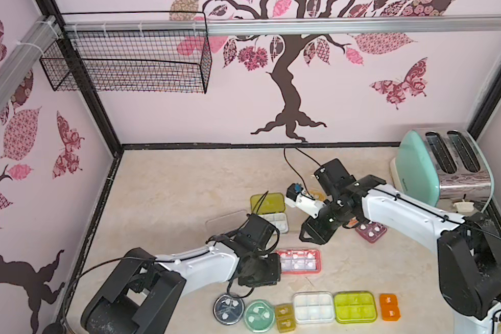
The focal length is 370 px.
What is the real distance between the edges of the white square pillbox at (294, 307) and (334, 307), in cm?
9.6
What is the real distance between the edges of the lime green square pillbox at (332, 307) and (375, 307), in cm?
10.2
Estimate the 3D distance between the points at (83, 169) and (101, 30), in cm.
39.7
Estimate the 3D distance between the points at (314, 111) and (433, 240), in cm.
72.3
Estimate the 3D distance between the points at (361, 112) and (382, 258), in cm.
48.0
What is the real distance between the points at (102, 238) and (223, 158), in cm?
42.8
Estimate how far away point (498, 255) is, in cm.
53.6
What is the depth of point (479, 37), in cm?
101.9
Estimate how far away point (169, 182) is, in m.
1.14
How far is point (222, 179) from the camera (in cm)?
114.8
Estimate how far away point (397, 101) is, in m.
1.18
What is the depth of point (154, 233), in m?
1.02
